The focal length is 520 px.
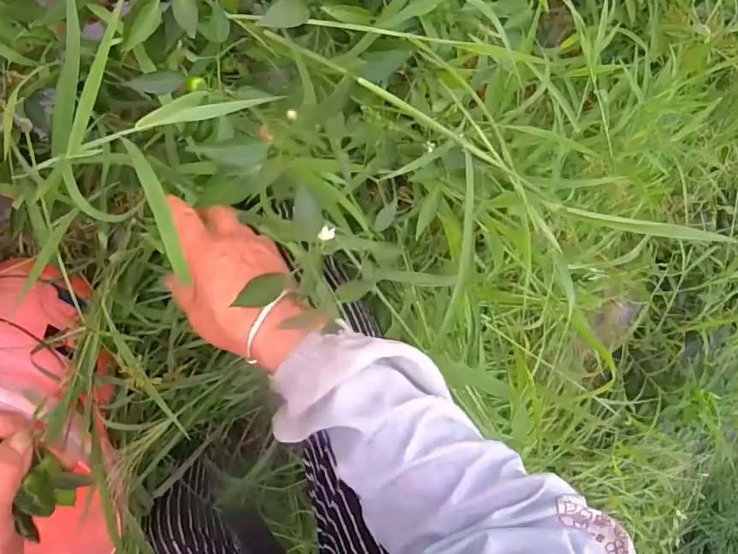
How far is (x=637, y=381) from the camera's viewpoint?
1.17 meters

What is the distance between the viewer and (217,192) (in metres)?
0.39

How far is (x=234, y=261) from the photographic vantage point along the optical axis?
339mm

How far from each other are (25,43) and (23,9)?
0.04 meters

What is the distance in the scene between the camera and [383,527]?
307mm

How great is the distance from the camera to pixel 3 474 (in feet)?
0.74

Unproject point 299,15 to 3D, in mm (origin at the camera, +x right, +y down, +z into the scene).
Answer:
(-48, -201, 366)

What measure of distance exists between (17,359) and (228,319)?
0.944ft

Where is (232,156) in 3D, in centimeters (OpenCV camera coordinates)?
(-7.4, -6.6, 27.3)

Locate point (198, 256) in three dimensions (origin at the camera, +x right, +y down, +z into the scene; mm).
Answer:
(-115, -13, 340)

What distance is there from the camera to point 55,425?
15.66 inches

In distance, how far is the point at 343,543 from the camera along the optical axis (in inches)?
15.92

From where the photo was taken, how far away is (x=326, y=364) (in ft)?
0.99

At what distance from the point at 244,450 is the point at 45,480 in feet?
2.21

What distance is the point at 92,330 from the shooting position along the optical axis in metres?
0.48
